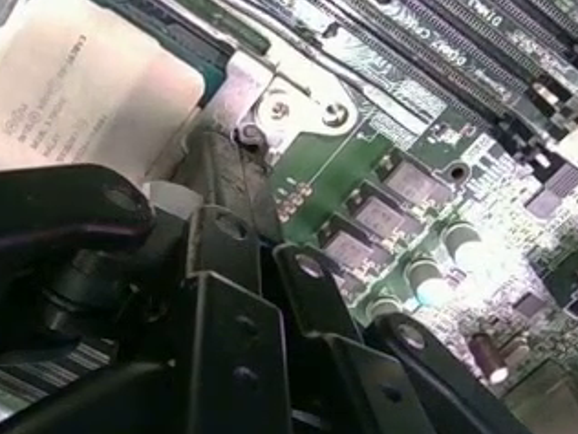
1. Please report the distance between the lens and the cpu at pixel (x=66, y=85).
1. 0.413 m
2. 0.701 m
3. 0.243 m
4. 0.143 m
4
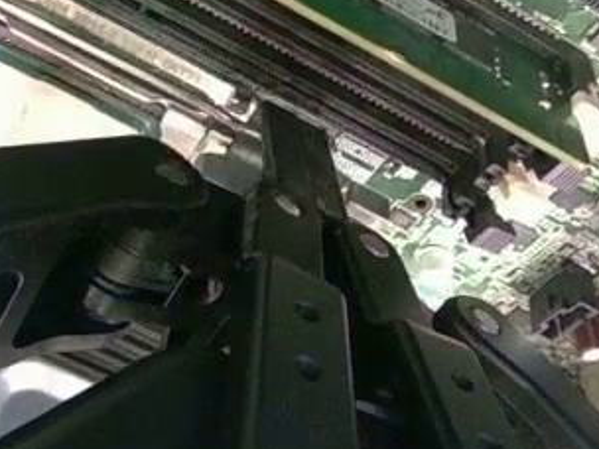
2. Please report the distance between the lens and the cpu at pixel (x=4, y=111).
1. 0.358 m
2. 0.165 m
2
